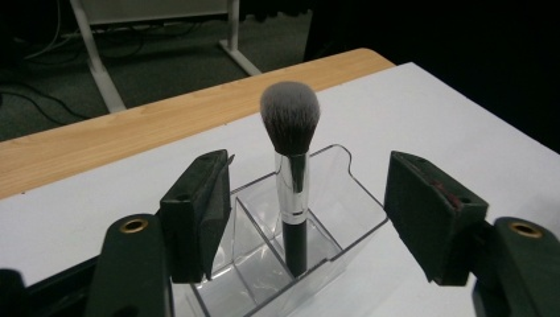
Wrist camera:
Who's closer to the camera, pixel (233, 99) or pixel (476, 230)?
Pixel (476, 230)
At what distance from the camera does pixel (235, 103) appear?
Approx. 409 millimetres
Report the point-to-point distance between pixel (135, 94) and pixel (363, 101).
Approx. 1293 millimetres
Where along the depth axis is pixel (407, 116), counting from the camera?
Approx. 415 millimetres
